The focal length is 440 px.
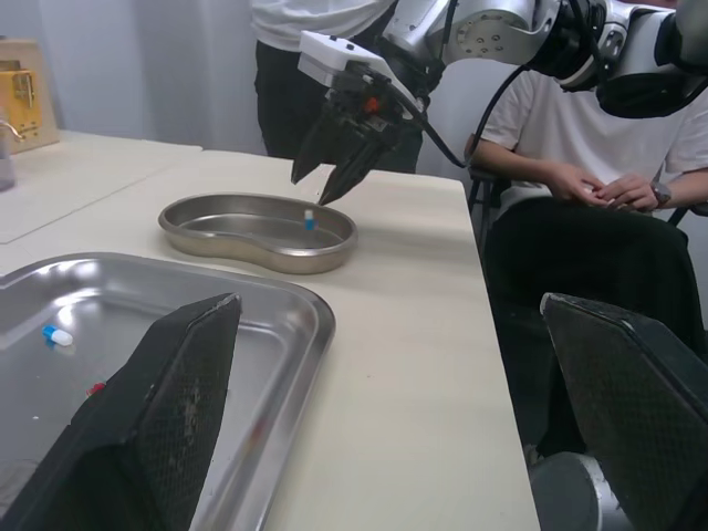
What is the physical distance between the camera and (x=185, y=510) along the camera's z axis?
0.068 metres

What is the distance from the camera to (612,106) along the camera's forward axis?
35.5 cm

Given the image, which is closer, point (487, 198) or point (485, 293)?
point (485, 293)

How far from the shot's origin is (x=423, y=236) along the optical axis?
1.451 feet

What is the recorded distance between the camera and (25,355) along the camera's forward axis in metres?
0.243

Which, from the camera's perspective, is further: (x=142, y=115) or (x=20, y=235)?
(x=142, y=115)

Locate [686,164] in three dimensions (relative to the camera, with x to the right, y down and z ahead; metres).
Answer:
(0.706, -0.222, 0.929)

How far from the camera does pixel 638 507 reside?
7.0cm

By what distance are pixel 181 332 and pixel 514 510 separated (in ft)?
0.585

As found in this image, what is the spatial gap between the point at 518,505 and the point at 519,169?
3.001 ft

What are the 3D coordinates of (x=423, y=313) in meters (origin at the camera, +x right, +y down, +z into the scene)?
(0.048, 0.034, 0.320)

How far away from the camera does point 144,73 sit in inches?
35.52

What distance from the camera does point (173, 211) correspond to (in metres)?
0.395

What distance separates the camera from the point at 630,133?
928 millimetres

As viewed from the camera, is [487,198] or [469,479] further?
[487,198]

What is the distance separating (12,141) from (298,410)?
603 mm

